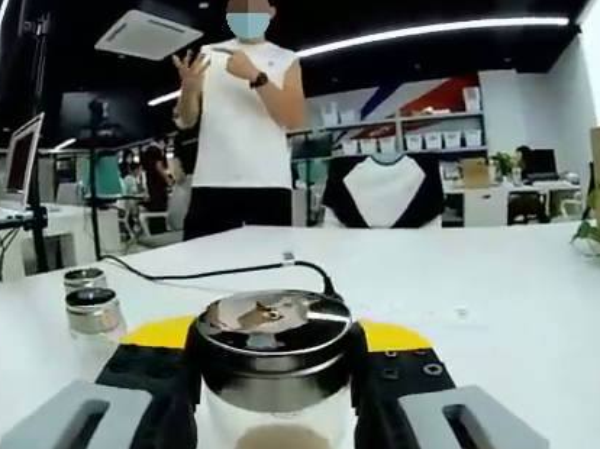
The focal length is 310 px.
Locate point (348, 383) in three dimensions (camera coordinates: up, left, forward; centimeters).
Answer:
(-5.4, -1.7, 9.3)

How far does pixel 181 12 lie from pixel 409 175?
2726 millimetres

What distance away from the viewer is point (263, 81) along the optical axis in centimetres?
94.6

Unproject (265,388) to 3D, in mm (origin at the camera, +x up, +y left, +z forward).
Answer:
(-49, 9, 81)

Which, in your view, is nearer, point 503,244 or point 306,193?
point 503,244

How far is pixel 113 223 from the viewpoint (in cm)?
190.4

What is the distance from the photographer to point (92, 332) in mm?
175

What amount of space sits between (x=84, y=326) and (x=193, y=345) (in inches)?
5.90

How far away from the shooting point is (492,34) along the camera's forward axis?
9.853 ft

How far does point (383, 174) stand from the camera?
1145mm

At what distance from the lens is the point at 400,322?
337mm

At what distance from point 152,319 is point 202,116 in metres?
0.961

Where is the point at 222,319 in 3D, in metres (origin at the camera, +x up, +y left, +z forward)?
(-0.034, 0.027, 0.102)

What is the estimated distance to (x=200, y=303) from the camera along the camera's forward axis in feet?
1.371

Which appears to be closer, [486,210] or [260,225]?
[260,225]

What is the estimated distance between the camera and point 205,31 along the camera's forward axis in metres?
2.872

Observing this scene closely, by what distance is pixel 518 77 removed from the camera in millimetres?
3351

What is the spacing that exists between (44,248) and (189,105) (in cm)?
72.6

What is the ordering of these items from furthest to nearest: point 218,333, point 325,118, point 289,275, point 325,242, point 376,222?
point 325,118 > point 376,222 > point 325,242 > point 289,275 > point 218,333

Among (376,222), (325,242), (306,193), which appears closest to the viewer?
(325,242)

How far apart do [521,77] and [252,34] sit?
4430 millimetres

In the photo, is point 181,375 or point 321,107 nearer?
point 181,375

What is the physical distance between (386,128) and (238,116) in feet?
13.713
